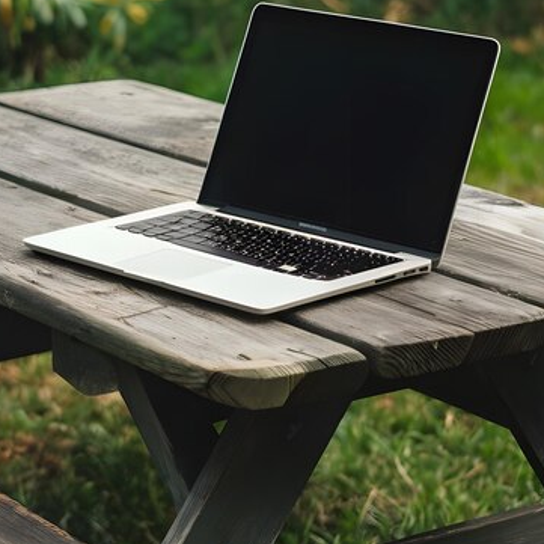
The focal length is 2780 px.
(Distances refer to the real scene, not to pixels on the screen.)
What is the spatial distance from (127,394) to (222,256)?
230 millimetres

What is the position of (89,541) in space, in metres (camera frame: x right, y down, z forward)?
(-0.35, 0.52, 5.33)

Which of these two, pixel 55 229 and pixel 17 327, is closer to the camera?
pixel 55 229

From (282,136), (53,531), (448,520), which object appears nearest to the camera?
(53,531)

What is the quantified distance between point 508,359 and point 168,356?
92 cm

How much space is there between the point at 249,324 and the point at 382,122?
651 mm

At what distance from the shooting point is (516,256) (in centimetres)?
395

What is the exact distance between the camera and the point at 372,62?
3.97 metres

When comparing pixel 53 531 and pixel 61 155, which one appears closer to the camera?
pixel 53 531

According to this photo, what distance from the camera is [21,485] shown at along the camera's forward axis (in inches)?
224

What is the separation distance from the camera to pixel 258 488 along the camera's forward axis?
3.54 m

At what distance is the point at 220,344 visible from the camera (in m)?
3.21

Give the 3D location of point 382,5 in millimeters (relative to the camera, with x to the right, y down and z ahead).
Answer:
(480, -1163, 12107)

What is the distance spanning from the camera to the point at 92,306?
11.1ft

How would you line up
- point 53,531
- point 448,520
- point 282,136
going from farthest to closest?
point 448,520, point 282,136, point 53,531

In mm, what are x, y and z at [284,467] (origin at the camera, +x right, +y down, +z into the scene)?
(15, 252, 3586)

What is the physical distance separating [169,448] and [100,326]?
0.54 meters

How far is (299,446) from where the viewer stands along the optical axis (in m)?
3.59

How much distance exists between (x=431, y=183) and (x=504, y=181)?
5.09m

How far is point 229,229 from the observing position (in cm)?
395

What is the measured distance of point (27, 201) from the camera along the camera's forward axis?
14.0 ft

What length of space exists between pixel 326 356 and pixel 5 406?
10.5ft

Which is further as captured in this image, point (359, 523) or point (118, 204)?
point (359, 523)
